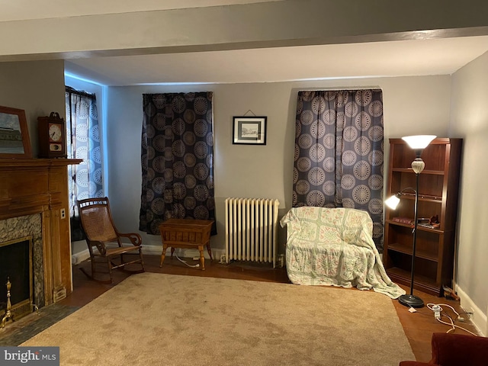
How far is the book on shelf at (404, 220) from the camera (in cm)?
389.2
